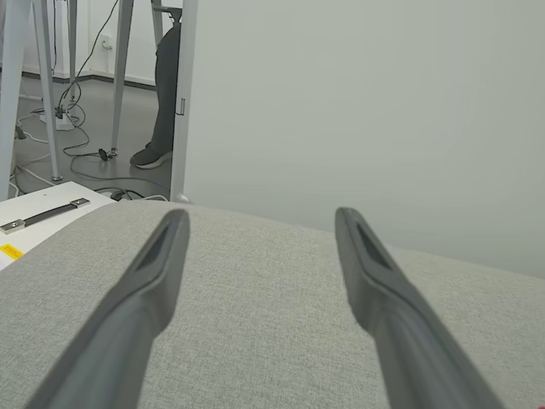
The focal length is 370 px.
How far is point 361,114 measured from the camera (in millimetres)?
630

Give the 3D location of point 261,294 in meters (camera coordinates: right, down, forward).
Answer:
(-0.011, 0.083, 0.345)

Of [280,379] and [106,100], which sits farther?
[106,100]

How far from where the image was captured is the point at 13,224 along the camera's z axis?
2.227ft

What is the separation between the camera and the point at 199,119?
2.264 ft

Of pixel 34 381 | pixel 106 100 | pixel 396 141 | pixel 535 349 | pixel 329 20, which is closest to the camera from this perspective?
pixel 34 381

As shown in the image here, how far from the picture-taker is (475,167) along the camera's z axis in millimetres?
628

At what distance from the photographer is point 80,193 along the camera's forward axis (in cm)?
83.7

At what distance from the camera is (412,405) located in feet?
0.21

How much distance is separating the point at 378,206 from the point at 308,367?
458 millimetres

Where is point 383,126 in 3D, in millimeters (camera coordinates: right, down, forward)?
(186, -132, 631)

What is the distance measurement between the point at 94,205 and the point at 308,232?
0.55 m

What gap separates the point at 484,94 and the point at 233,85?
404 millimetres

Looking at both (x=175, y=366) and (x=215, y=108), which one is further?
(x=215, y=108)

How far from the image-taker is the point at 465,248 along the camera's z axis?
68.9 cm

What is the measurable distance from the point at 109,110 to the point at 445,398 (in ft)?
7.60

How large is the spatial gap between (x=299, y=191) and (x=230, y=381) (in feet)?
1.58

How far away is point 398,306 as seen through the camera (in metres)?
0.08

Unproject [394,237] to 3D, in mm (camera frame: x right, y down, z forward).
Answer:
(226, 60, 706)

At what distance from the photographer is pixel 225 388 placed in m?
0.25

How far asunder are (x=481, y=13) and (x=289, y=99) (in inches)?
12.10

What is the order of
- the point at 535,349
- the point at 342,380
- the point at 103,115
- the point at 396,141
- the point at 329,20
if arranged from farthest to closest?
the point at 103,115
the point at 396,141
the point at 329,20
the point at 535,349
the point at 342,380
